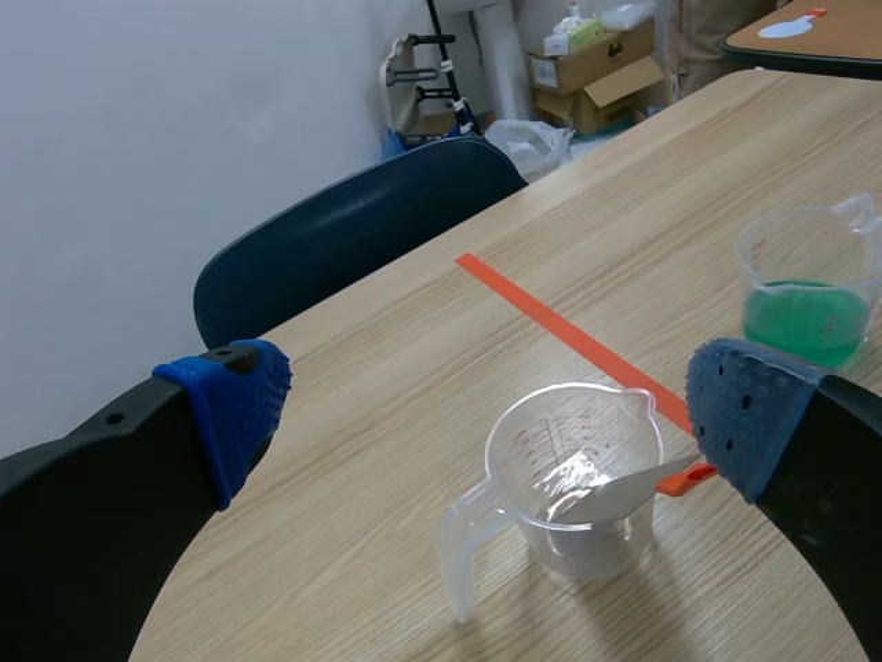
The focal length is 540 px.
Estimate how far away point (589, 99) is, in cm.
229.8
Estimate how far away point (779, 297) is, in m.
0.345
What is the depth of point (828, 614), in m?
0.272
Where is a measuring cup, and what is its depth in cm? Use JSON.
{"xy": [571, 437], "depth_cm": 33.5}
